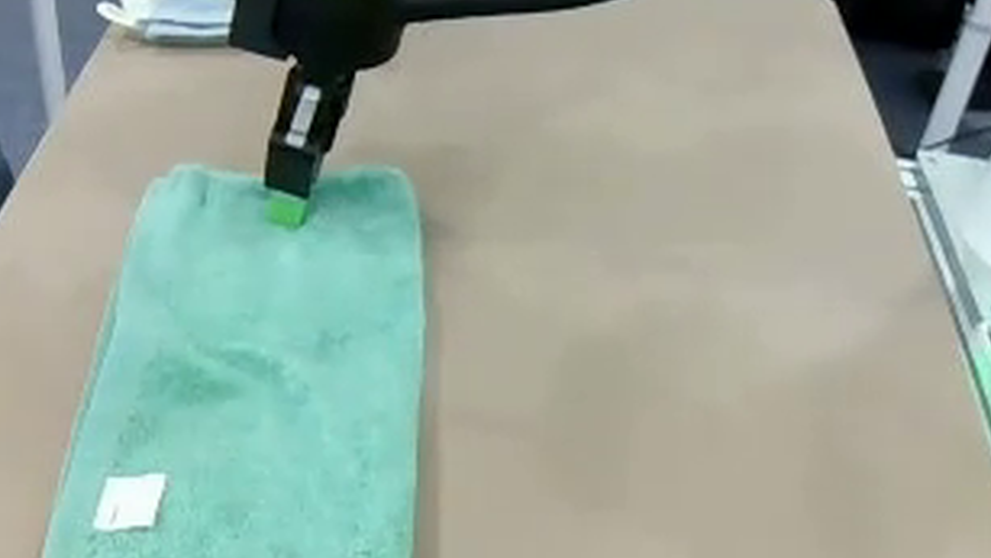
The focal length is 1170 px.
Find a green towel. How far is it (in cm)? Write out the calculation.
Pixel: (256, 382)
Edges: (89, 398), (416, 427)
Apparent size = √((416 − 89)² + (427 − 398)²) = 328 px
Actual size ≈ 16.9 cm
Depth = focal length × actual size ÷ apparent size = 1170 × 16.9 ÷ 328 = 60.3 cm
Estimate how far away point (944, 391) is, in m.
0.639
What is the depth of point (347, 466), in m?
0.572
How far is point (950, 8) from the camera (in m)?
2.617
